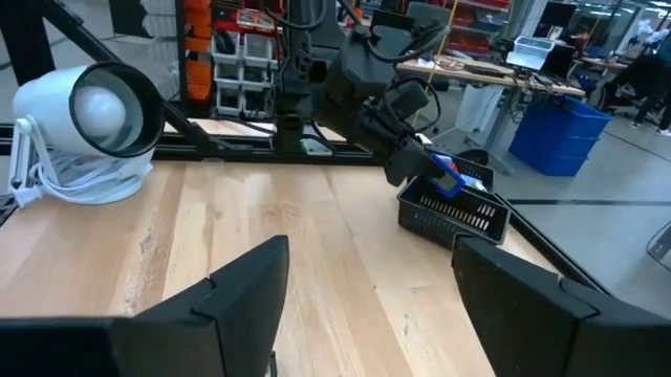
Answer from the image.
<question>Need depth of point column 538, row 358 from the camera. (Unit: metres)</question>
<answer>Approx. 0.067 metres</answer>
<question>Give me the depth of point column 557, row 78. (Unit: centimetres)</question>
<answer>Approx. 278.5 centimetres</answer>
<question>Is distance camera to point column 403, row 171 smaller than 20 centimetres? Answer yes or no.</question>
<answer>No</answer>
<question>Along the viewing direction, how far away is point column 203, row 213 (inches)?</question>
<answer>Approx. 18.5 inches</answer>
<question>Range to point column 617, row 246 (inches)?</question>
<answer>Approx. 87.6 inches</answer>
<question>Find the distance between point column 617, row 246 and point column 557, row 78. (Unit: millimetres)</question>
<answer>Approx. 1426 millimetres</answer>
